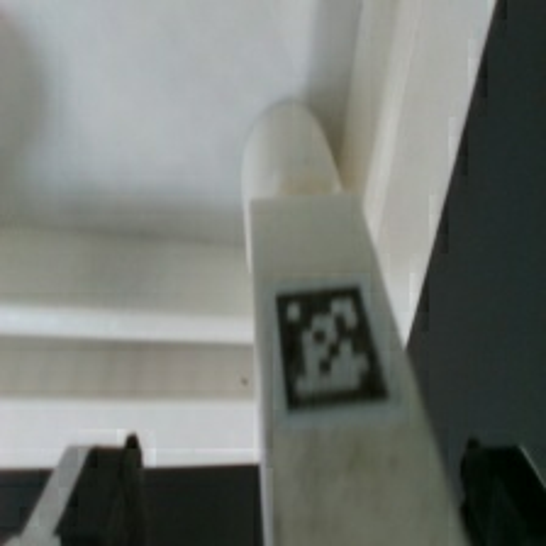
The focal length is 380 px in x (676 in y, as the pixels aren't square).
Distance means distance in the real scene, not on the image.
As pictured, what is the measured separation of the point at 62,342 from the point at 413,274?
0.127 metres

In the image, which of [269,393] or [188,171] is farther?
[188,171]

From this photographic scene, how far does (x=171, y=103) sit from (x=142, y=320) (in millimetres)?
41

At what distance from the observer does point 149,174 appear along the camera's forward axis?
0.135 m

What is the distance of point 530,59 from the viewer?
5.58 inches

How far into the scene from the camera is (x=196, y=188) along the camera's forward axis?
0.457 ft

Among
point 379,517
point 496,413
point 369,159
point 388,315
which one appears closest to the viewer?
point 379,517

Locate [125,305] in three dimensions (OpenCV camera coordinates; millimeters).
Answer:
(-50, 7, 127)

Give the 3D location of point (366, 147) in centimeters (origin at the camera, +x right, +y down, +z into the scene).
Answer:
(2.8, -2.1, 11.9)

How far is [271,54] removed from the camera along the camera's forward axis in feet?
0.415

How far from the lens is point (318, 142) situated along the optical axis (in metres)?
0.126

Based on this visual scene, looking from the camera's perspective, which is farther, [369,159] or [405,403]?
[369,159]

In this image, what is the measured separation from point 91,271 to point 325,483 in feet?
0.326

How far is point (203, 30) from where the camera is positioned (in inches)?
4.77

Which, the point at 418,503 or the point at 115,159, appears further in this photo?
the point at 115,159

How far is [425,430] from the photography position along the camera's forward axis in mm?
73

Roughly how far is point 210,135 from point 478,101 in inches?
3.90

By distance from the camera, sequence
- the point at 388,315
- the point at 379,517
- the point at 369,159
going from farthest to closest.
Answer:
the point at 369,159 > the point at 388,315 > the point at 379,517

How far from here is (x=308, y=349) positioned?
83mm

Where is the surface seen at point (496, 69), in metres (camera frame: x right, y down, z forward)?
(0.080, -0.041, 0.141)

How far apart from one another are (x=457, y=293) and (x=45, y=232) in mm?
170

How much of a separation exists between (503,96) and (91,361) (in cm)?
16.2

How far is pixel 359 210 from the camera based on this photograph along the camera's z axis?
0.104 meters
